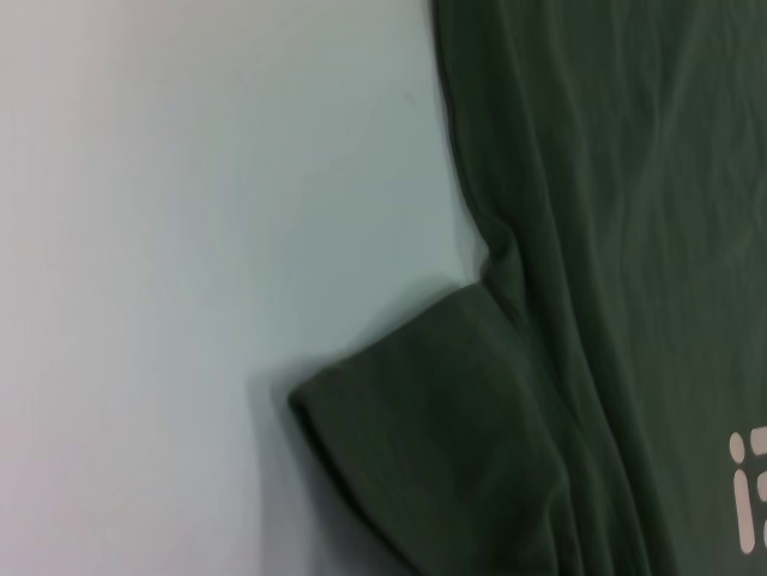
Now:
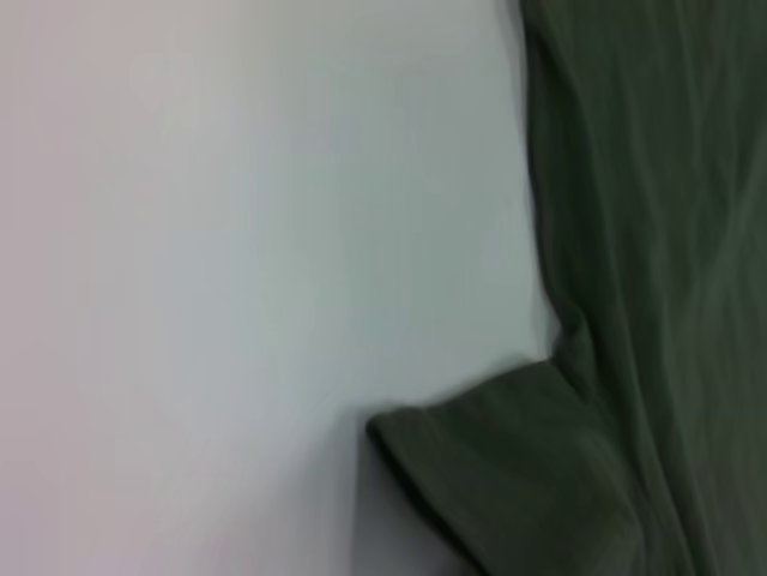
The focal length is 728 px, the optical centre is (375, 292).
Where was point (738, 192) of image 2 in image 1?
[663, 104]
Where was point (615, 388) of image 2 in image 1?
[547, 311]
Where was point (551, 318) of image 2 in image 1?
[477, 239]
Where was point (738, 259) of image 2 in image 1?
[666, 174]
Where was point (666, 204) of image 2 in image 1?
[591, 114]
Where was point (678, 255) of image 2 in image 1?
[606, 168]
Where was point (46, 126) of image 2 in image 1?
out of view
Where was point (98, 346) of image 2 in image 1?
out of view
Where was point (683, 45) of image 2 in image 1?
out of view
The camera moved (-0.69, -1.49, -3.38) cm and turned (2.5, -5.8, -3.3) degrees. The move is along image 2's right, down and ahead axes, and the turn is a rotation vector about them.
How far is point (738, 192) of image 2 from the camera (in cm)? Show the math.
Match in image 1: (663, 104)
Lens distortion: small
With the camera's turn undone = (663, 104) rotated by (-2.5, 5.8, 3.3) degrees = (759, 149)
Shift in y = 149 - 192 = -43 px
Pixels from centre = 149 - 292 = -143 px
Depth = (focal length × move down - pixels from centre × move ahead) / shift = (728 × (-1.49) - (-143) × (-3.38)) / (-43) = (-1084.72 - 483.34) / (-43) = -1568.06 / (-43) = 36.5 cm
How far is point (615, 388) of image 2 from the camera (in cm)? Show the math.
Match in image 1: (547, 311)
Lens distortion: small
With the camera's turn undone = (547, 311) rotated by (-2.5, 5.8, 3.3) degrees = (625, 356)
Shift in y = 356 - 388 = -32 px
Pixels from centre = 356 - 292 = 64 px
Depth = (focal length × move down - pixels from centre × move ahead) / shift = (728 × (-1.49) - 64 × (-3.38)) / (-32) = (-1084.72 - (-216.32)) / (-32) = -868.4 / (-32) = 27.1 cm
